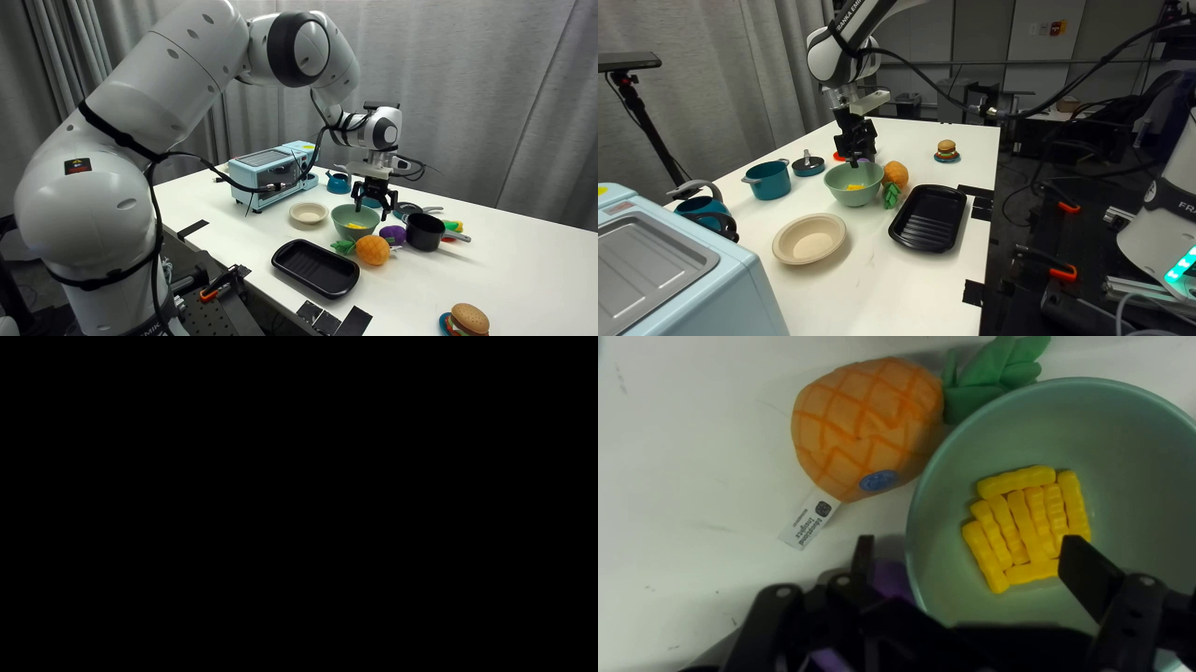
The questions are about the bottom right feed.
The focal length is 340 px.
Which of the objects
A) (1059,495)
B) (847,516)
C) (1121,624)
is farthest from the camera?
(847,516)

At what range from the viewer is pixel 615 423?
10.55 inches

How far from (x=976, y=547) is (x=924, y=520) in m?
0.061

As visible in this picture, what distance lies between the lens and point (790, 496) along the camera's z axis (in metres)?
0.266

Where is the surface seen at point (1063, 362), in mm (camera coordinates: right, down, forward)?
(117, -101, 245)

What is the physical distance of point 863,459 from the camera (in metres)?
0.185

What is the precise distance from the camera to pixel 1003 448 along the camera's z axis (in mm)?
236

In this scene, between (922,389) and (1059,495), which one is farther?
(1059,495)

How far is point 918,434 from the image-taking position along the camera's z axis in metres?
0.191

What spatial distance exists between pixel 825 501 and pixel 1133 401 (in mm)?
185

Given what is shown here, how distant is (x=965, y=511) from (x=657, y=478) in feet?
0.793

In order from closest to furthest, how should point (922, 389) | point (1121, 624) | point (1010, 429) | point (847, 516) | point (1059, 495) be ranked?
point (1121, 624) → point (922, 389) → point (1010, 429) → point (1059, 495) → point (847, 516)

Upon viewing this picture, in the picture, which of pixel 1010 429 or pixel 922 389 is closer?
pixel 922 389

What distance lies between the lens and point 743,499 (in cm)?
26.8

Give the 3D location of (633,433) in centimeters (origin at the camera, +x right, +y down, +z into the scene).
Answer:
(-20.7, -5.6, 26.8)

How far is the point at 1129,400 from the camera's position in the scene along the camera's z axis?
0.171 m

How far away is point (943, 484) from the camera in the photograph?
0.209 m

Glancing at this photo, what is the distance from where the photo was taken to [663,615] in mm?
283

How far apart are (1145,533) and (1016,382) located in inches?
4.99

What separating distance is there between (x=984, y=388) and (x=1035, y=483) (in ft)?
0.261

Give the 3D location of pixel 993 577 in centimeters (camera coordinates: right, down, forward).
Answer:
(6.6, 5.1, 24.0)

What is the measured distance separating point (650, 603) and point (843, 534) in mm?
172
